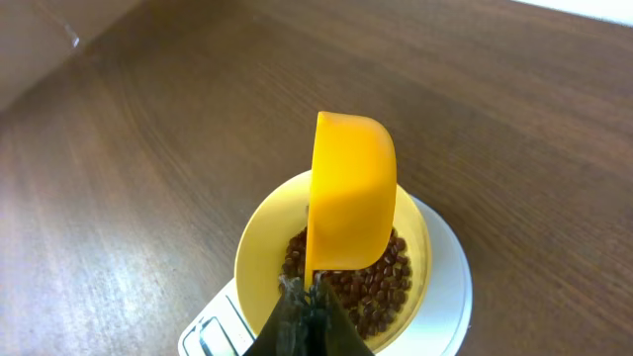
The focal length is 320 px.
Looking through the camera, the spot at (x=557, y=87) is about 28.5 centimeters away.
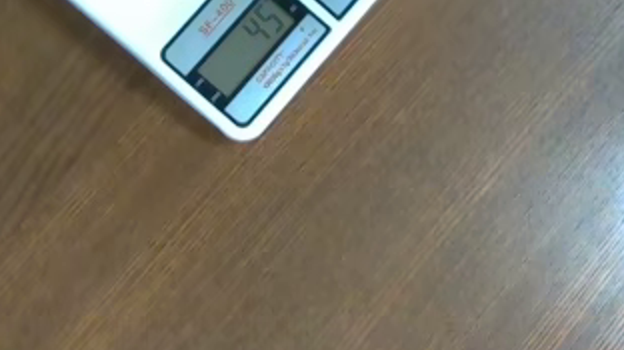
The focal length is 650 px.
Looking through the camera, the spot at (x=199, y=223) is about 32.2 centimeters away.
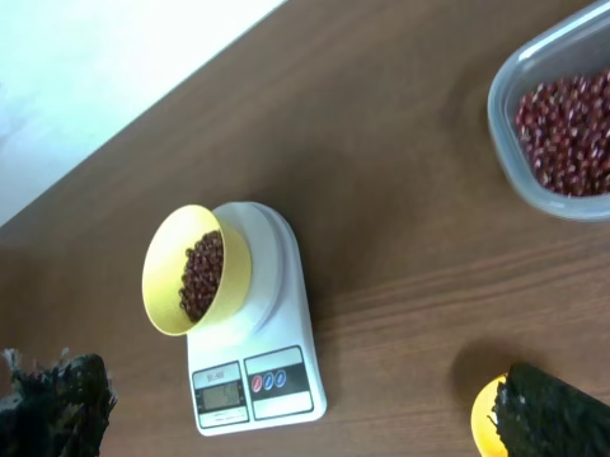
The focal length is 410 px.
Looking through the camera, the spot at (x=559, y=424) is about 7.4 centimeters away.
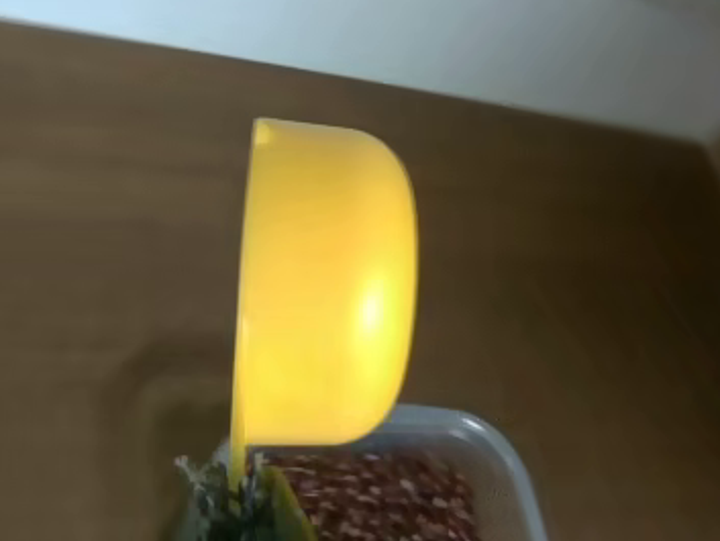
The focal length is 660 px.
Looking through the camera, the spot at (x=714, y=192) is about 67.0 centimeters away.
